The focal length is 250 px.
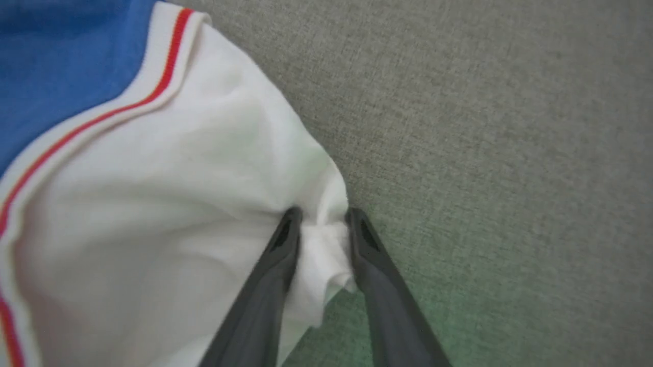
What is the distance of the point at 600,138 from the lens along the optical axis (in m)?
0.11
